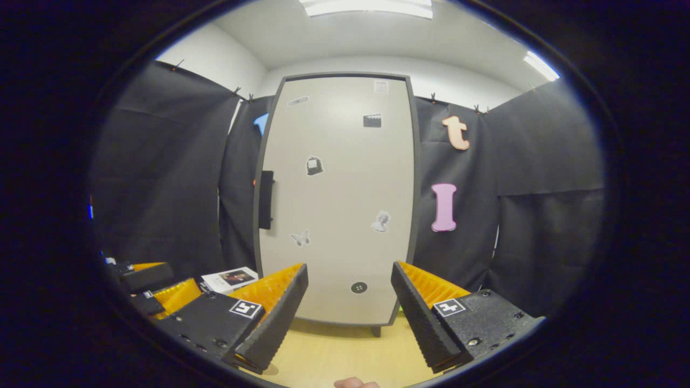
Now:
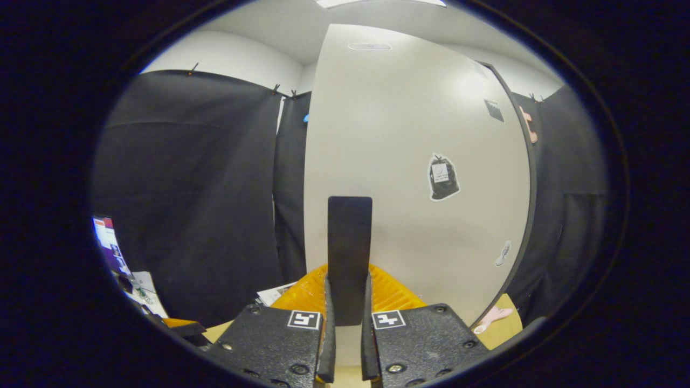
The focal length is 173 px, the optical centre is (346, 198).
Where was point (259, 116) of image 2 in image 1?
[216, 117]
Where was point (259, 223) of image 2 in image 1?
[205, 214]
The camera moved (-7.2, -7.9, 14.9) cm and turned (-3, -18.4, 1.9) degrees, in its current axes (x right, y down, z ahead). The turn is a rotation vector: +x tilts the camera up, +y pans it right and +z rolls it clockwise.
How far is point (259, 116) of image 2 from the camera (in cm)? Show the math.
In image 1: (216, 117)
Lens distortion: too large to triangulate
Estimated depth ≈ 84.9 cm
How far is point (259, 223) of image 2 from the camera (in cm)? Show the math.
In image 1: (205, 214)
Lens distortion: too large to triangulate
Estimated depth ≈ 89.7 cm
